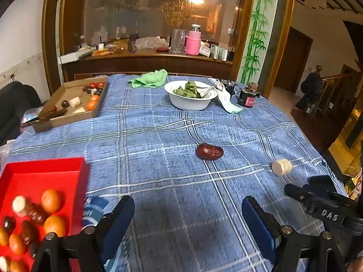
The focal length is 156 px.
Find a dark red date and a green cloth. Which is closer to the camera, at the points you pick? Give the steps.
Dark red date: at (209, 151), depth ≈ 27.9 cm
Green cloth: at (151, 80), depth ≈ 52.9 cm
Compare the depths: 27.9 < 52.9
Closer to the camera: dark red date
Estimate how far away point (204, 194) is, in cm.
23.8
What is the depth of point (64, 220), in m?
0.159
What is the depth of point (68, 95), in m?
0.432
